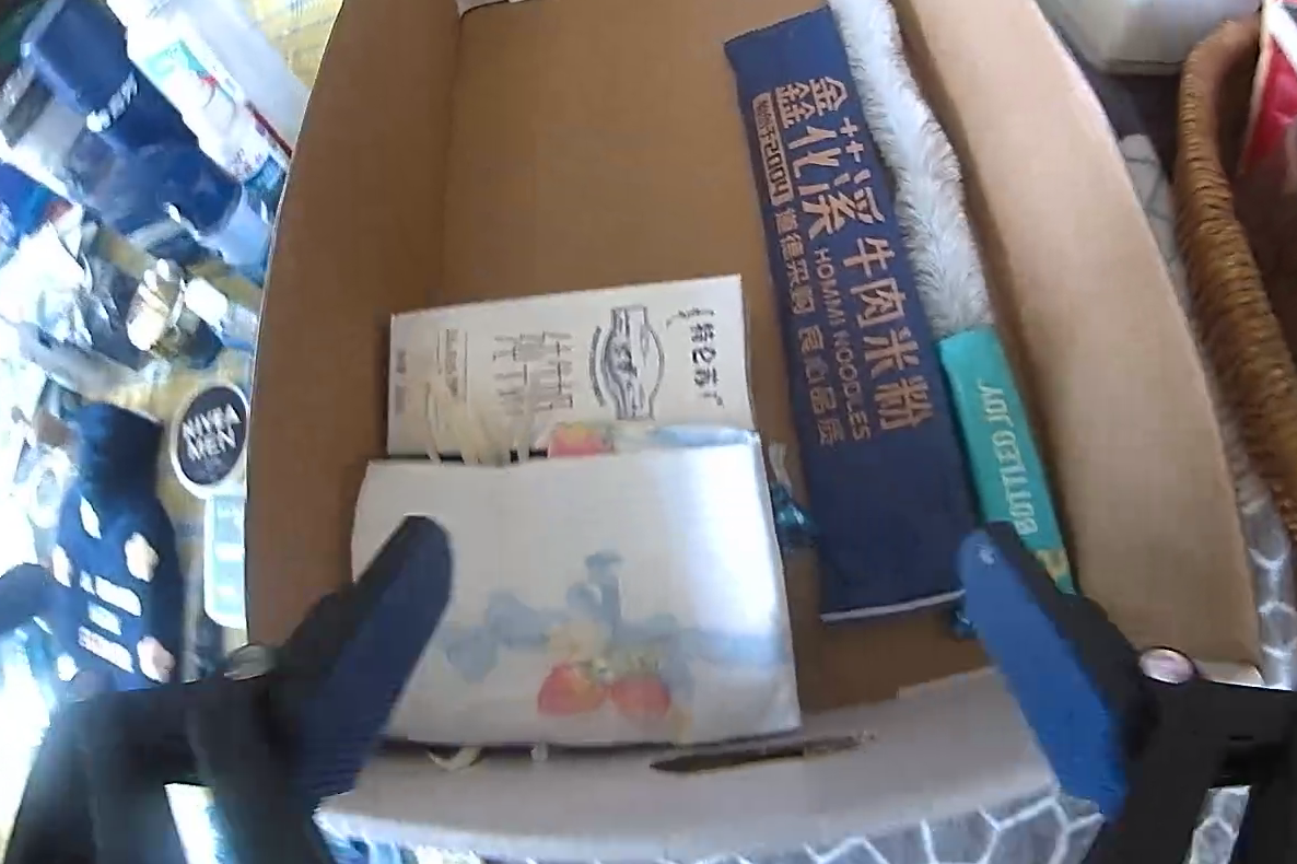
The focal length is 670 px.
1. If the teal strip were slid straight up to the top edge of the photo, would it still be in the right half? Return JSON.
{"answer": "yes"}
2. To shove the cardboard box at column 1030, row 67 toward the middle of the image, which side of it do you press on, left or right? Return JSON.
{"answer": "right"}
